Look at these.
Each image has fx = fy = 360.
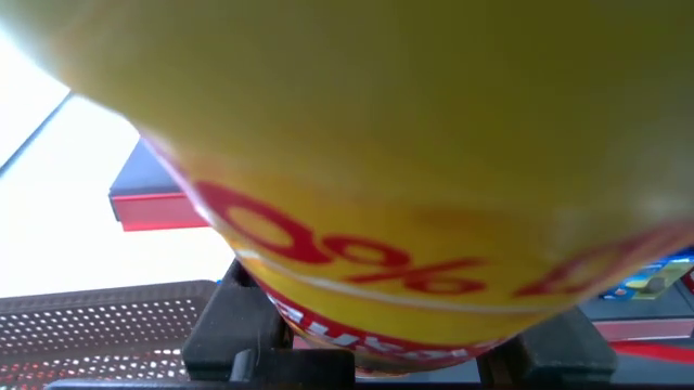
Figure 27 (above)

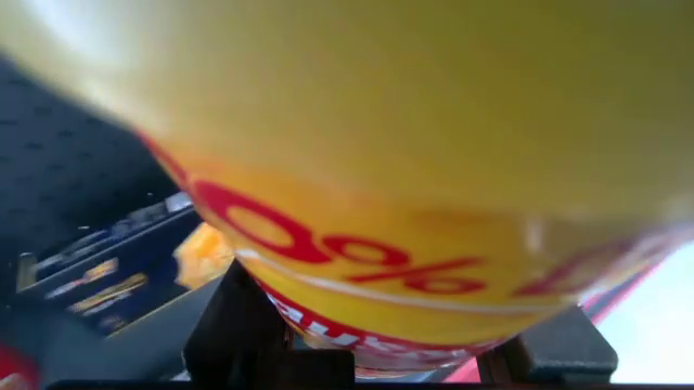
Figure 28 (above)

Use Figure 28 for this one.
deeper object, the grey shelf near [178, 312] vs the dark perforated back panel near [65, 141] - the grey shelf
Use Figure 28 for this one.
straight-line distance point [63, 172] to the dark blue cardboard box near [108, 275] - 94 millimetres
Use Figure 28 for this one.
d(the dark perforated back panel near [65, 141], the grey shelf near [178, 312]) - 180 millimetres
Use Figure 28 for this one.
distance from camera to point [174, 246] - 311 millimetres
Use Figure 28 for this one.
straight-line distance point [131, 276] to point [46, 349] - 113 millimetres
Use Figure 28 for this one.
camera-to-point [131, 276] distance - 306 millimetres
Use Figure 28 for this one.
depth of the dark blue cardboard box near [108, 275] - 296 millimetres
